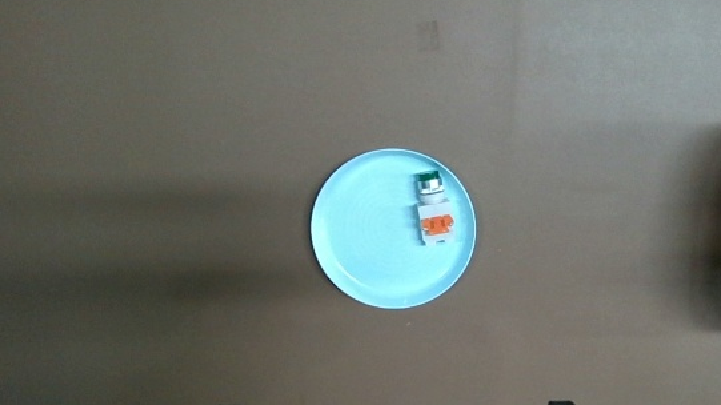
With the gripper opened to 0.4 metres, will the blue plate fit between the fingers? Write 1 for yes and 0 for no. 1
